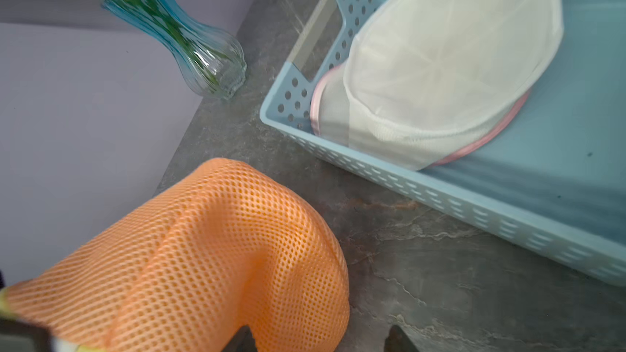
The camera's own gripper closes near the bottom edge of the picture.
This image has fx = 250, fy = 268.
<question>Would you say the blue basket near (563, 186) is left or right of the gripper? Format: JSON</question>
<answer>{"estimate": "right"}</answer>
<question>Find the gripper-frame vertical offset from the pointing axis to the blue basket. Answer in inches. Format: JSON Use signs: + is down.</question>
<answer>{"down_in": -0.8}</answer>
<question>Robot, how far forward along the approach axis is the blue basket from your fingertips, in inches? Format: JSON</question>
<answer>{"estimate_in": 3.8}</answer>
